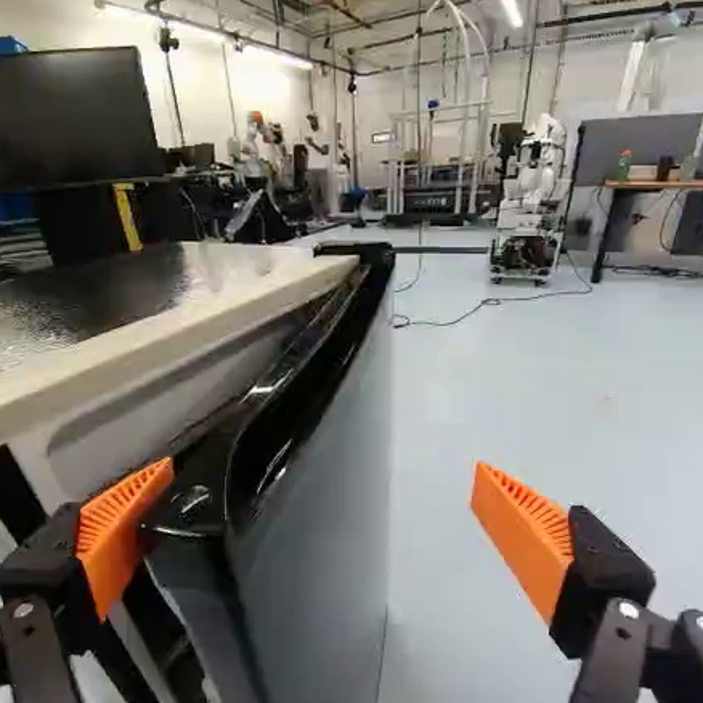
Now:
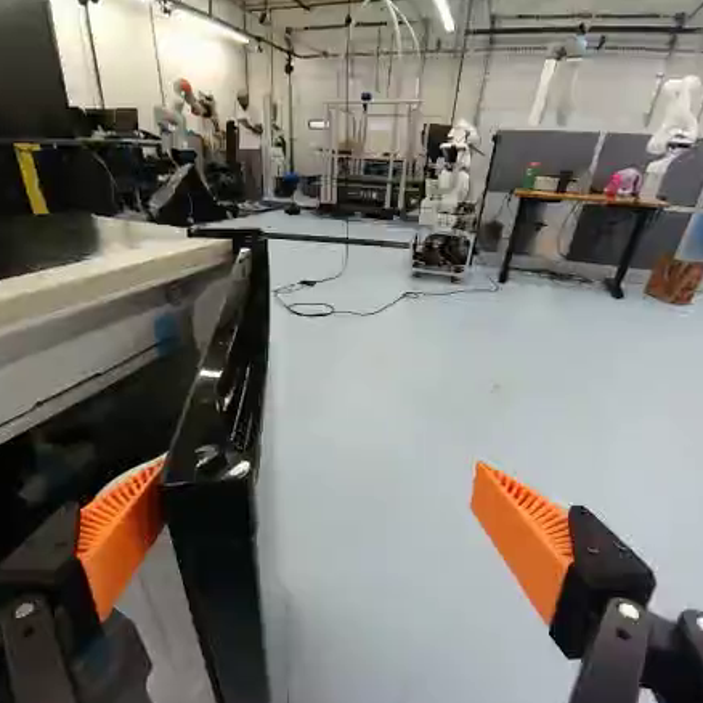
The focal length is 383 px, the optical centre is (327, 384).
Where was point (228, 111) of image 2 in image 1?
[294, 136]
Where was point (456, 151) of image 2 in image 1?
[540, 147]
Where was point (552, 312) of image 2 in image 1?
[660, 313]
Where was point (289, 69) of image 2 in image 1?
[352, 88]
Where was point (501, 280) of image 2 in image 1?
[594, 280]
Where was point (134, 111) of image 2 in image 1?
[210, 146]
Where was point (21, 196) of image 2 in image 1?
[119, 232]
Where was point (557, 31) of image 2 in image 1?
[638, 12]
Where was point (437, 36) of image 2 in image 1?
[504, 34]
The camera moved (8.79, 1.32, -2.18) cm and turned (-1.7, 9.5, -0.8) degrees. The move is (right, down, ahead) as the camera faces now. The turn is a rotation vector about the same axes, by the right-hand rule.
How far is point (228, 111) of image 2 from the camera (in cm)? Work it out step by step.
Match in image 1: (294, 136)
Lens distortion: small
Without the rotation = (294, 136) rotated by (1.7, -9.5, 0.8) degrees = (231, 111)
Parallax in x = 231 - 228 = 3 px, too small to triangulate
Depth ≈ 737.9 cm
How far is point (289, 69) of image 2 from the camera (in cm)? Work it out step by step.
Match in image 1: (352, 88)
Lens distortion: small
Without the rotation = (352, 88) rotated by (1.7, -9.5, 0.8) degrees = (292, 69)
Parallax in x = 292 - 289 = 3 px, too small to triangulate
Depth ≈ 740.4 cm
